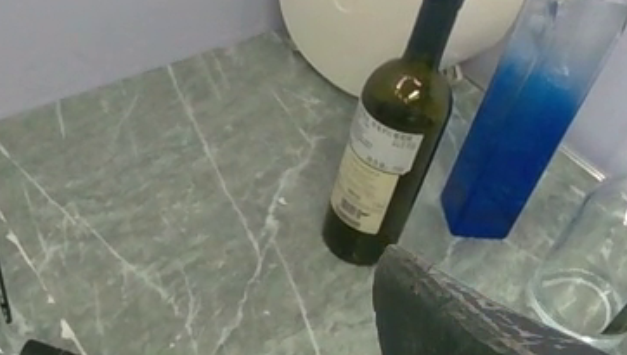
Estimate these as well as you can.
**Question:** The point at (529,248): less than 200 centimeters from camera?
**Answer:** Yes

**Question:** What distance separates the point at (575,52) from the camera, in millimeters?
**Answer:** 638 millimeters

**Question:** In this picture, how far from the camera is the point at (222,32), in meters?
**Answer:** 0.947 meters

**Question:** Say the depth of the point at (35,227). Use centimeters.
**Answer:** 69.8 centimeters

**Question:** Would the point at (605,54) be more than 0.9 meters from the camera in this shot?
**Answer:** No

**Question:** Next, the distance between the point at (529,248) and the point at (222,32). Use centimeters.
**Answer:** 44.2 centimeters

